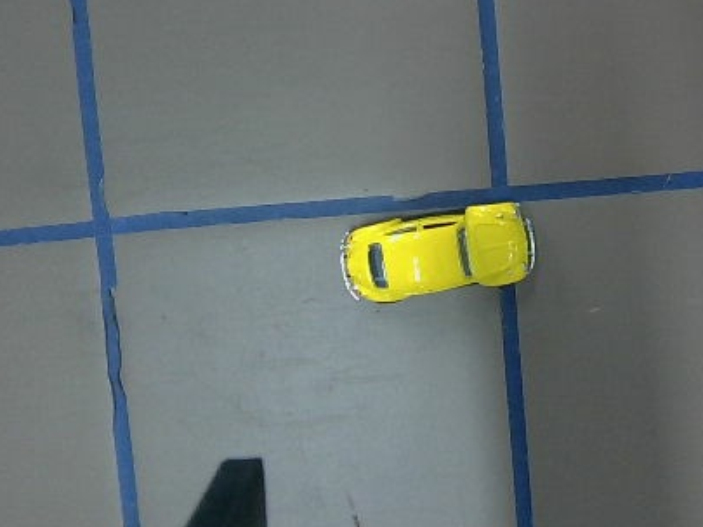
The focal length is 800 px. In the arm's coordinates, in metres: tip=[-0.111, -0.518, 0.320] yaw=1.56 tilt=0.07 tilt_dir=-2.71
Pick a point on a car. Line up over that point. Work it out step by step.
Car: pixel (438, 253)
Going straight down, the gripper lands at: (479, 267)
Error right in the image ≈ -0.023 m
Error up in the image ≈ 0.009 m
Image right, in the arm's axes = (cos(yaw), sin(yaw)) = (cos(1.56), sin(1.56)) = (0.011, 1.000)
Image up, in the arm's axes = (-sin(yaw), cos(yaw)) = (-1.000, 0.011)
Move = error right × image right + error up × image up = -0.023 × (0.011, 1.000) + 0.009 × (-1.000, 0.011) = (-0.009, -0.023) m
New position = tip + move = (-0.111, -0.518) + (-0.009, -0.023) = (-0.120, -0.541) m
Length of the move = √((-0.009)² + (-0.023)²) = 0.025 m
Already lined up (within 0.02 m)? 0.025 ≥ 0.02, so no
